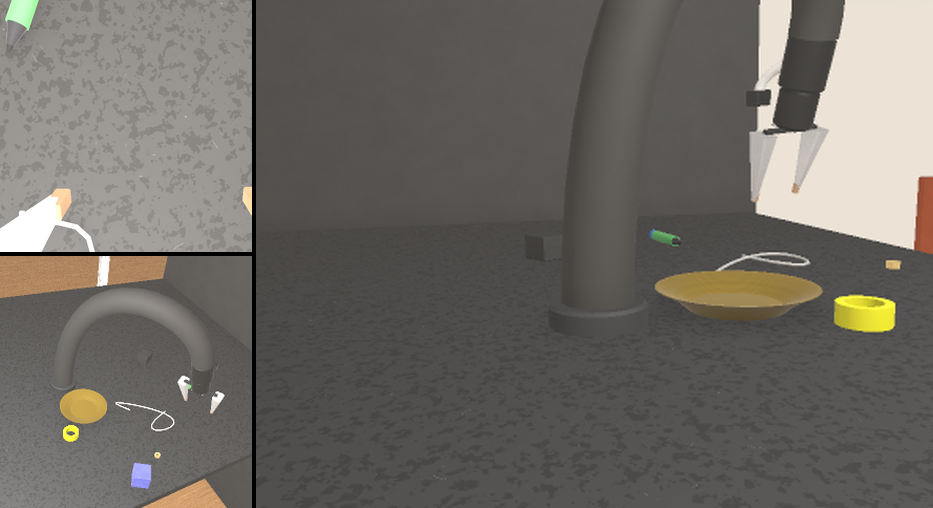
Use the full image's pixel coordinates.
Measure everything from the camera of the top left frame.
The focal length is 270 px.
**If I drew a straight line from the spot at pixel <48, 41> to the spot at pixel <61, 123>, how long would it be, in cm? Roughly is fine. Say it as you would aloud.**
Seven centimetres.

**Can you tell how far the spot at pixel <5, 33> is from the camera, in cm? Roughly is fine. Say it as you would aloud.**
Twenty-two centimetres.

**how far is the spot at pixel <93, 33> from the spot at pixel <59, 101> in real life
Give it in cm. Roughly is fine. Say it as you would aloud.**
Six centimetres.

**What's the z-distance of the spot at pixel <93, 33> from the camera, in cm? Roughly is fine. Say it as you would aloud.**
Twenty-two centimetres.

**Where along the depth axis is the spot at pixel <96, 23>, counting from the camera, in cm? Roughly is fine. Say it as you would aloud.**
Twenty-two centimetres.

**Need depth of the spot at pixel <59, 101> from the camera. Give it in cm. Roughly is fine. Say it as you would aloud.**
Twenty-two centimetres.

